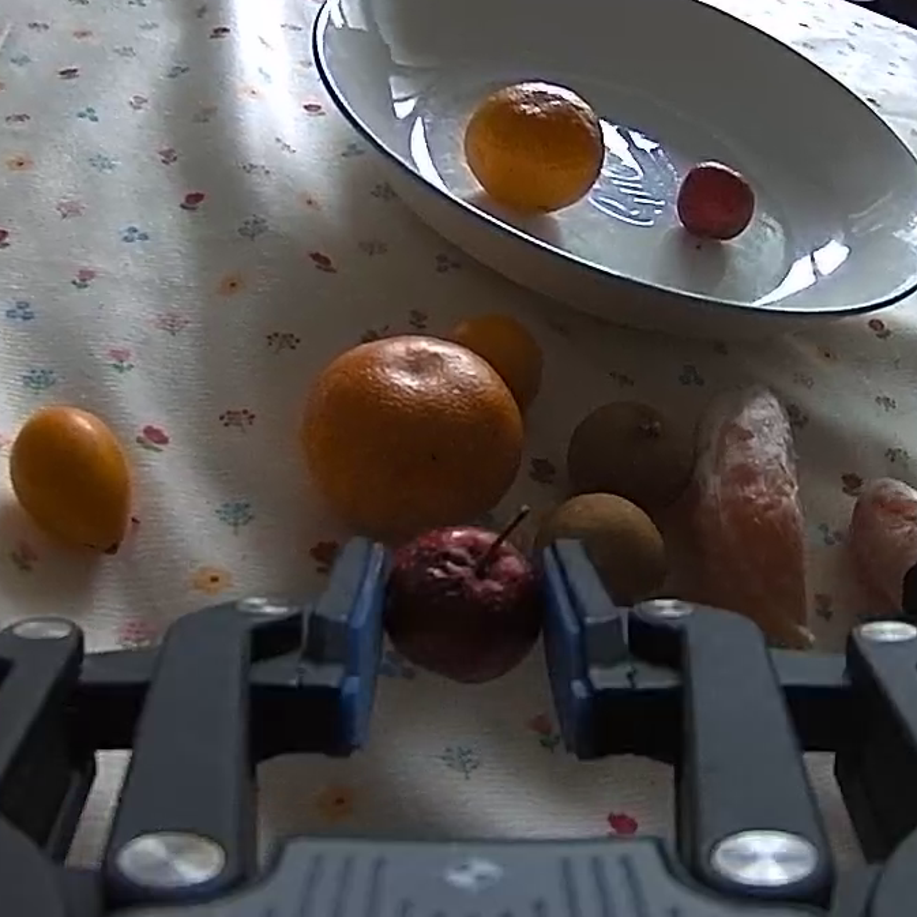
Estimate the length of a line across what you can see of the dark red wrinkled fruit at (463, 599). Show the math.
Actual span ≈ 2.1 cm
Endpoints: (463, 526), (463, 680)
Apparent span = 680 − 526 = 154 px
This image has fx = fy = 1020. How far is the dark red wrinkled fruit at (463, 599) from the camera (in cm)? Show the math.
Depth = focal length × actual span ÷ apparent span = 1020 × 2.1 ÷ 154 = 13.9 cm
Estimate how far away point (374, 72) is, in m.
0.31
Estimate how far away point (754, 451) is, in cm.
21.0
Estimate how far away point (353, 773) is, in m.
0.17
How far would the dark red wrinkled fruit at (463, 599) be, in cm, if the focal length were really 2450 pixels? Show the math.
Depth = focal length × actual span ÷ apparent span = 2450 × 2.1 ÷ 154 = 33.4 cm
